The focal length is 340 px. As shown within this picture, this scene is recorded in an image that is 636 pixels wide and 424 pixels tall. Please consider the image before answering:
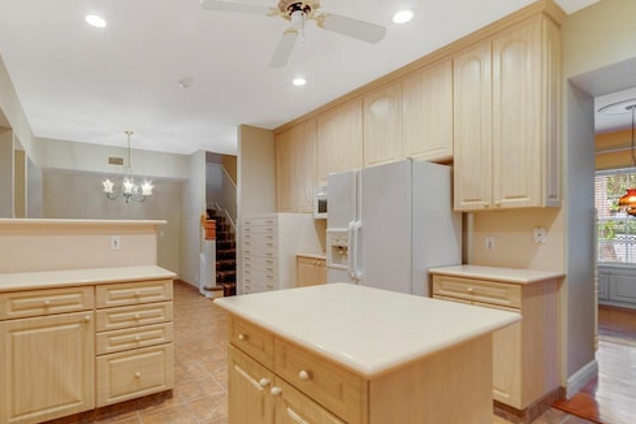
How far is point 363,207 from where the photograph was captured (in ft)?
10.6

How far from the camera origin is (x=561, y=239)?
277cm

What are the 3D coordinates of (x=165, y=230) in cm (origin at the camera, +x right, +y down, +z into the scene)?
(-359, 45, 765)

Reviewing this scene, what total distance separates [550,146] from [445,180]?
2.51 ft

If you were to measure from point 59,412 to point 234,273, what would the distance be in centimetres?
482

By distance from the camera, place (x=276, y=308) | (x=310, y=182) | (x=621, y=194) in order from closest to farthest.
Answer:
(x=276, y=308), (x=310, y=182), (x=621, y=194)

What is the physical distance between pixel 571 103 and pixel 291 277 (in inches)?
128

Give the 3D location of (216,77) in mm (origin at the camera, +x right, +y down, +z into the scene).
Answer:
(-1108, -1432, 3674)

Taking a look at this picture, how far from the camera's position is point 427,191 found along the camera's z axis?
3.03 m

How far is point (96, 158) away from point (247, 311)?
6.40 m

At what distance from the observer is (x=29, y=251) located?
2248 mm

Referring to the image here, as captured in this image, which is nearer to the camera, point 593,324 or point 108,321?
point 108,321

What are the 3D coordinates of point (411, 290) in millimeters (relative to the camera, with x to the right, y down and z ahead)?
(745, 652, 2847)

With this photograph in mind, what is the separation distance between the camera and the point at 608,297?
5.92 m

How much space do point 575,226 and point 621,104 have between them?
9.38 ft

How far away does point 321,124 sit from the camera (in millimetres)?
4727

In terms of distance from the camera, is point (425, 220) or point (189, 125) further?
point (189, 125)

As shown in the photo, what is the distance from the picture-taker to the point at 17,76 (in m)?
3.42

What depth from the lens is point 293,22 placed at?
221 cm

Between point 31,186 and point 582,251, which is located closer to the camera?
point 582,251

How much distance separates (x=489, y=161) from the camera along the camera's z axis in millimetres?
2962

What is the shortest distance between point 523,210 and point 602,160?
4.28m

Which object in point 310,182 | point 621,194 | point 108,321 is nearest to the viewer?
point 108,321
